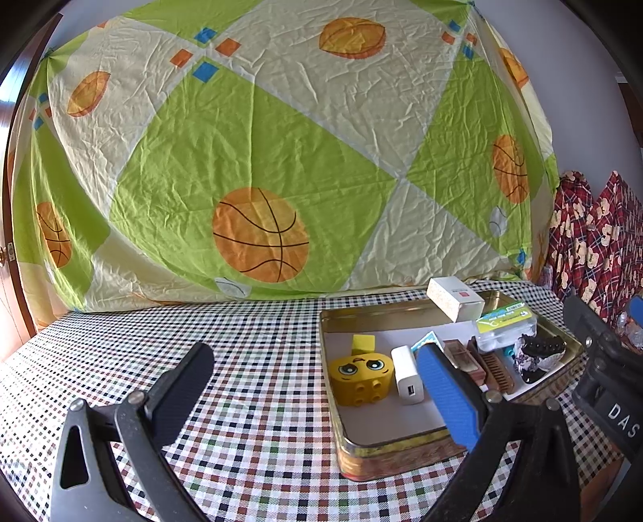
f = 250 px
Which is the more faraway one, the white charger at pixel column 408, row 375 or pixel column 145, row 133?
pixel column 145, row 133
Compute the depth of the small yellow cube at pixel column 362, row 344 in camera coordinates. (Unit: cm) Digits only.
25.4
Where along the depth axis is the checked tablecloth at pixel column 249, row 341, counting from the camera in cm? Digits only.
33.0
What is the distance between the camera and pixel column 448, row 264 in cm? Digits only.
43.3
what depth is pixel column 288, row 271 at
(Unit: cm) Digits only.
40.7
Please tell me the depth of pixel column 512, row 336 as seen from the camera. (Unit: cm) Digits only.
20.2
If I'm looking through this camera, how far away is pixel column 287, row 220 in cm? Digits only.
38.2
